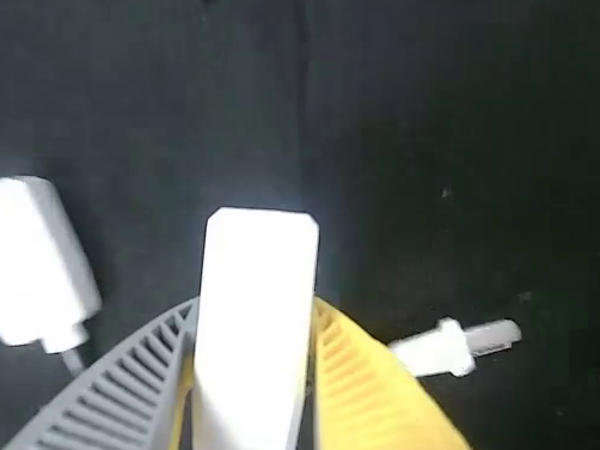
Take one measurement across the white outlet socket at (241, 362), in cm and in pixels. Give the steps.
Real size: about 2.3 cm
Edges: (194, 359), (307, 368)
Size in pixels = sqrt((307 - 194)^2 + (368 - 359)^2) = 113 px
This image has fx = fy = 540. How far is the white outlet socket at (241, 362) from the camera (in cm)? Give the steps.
Depth = focal length * real size / size in pixels = 540 * 2.3 / 113 = 11.0 cm
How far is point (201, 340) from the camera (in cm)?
11.1
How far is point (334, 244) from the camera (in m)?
0.170
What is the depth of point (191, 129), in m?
0.170
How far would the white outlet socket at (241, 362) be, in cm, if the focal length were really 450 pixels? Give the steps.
Depth = focal length * real size / size in pixels = 450 * 2.3 / 113 = 9.2 cm
